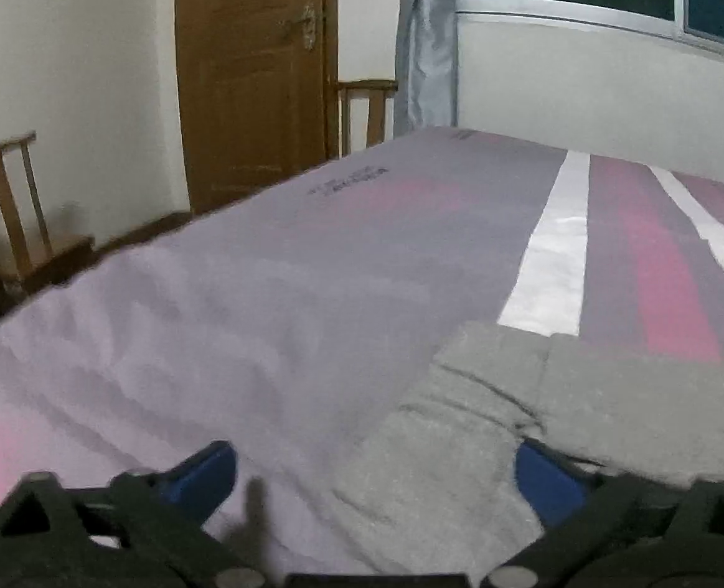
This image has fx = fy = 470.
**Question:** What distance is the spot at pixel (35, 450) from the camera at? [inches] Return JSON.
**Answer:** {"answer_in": 6.7}

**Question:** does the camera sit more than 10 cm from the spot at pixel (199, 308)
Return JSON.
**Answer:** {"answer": true}

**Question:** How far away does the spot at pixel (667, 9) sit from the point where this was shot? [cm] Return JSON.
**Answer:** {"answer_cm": 110.0}

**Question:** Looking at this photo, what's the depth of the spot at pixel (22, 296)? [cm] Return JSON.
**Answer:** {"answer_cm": 114.6}

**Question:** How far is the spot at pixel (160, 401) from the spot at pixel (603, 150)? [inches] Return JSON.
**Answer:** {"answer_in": 61.4}

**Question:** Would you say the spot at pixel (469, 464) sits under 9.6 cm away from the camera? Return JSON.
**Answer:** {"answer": false}

